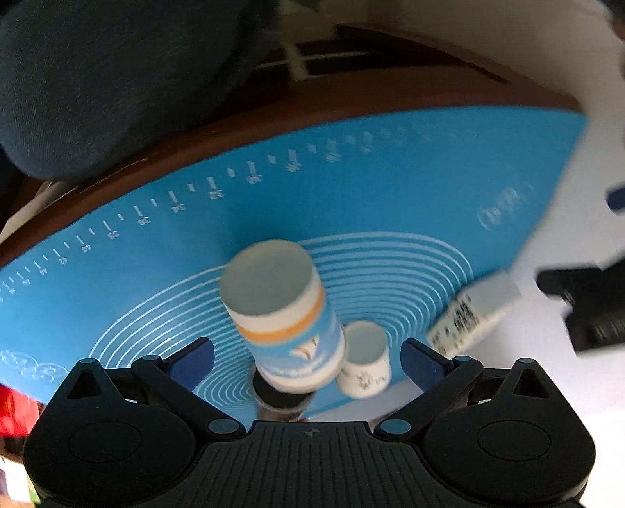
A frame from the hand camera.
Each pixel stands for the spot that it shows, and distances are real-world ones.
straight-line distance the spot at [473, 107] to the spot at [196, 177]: 0.148 meters
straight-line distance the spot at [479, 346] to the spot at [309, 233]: 0.470 meters
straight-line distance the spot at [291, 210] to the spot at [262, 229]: 0.018 meters
